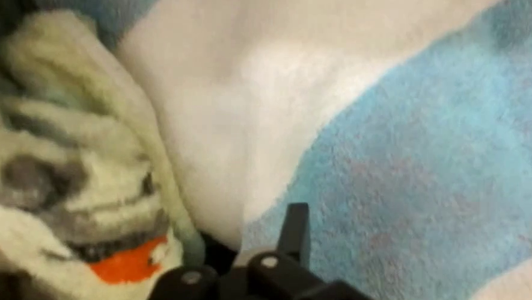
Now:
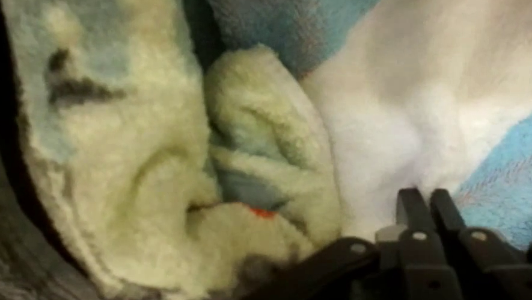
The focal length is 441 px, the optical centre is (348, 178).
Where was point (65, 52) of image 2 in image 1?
out of view
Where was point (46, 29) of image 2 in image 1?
out of view
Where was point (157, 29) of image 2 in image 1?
out of view
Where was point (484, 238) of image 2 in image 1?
on the gripper
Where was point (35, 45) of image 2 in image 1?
out of view
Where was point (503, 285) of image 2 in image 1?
on the gripper
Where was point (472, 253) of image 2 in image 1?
on the gripper
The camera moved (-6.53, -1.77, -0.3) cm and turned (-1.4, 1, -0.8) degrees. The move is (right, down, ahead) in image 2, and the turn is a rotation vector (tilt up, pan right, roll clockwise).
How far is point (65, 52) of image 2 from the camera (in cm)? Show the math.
In image 1: out of view, so can't triangulate
Depth ~ 10.1 cm
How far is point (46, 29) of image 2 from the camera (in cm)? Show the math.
In image 1: out of view, so can't triangulate
Depth ~ 9.9 cm
